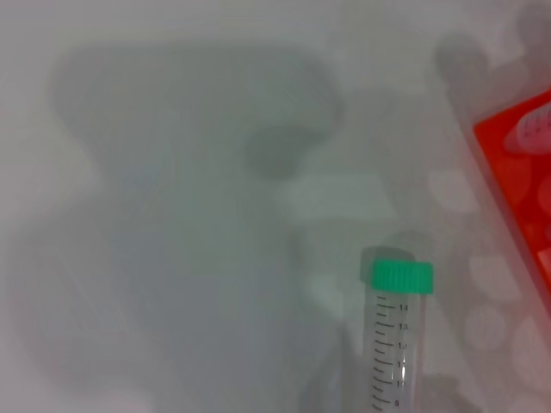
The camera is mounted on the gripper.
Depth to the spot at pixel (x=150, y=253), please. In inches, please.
7.4 in
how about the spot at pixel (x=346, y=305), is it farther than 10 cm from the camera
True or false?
True
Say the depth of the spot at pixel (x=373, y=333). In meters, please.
0.194 m
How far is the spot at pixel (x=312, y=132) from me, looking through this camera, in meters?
0.199 m
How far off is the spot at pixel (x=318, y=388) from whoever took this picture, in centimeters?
19.2 cm
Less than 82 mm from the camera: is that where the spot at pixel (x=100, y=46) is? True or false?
False
